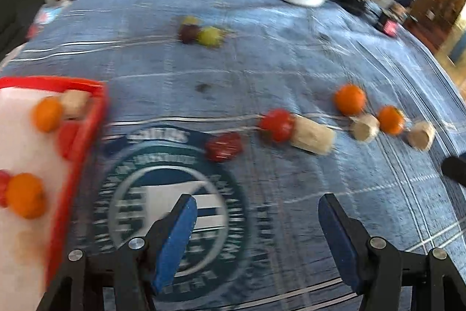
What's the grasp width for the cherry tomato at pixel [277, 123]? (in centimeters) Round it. ~3 cm.
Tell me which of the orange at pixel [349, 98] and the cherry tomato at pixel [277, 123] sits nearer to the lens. The cherry tomato.
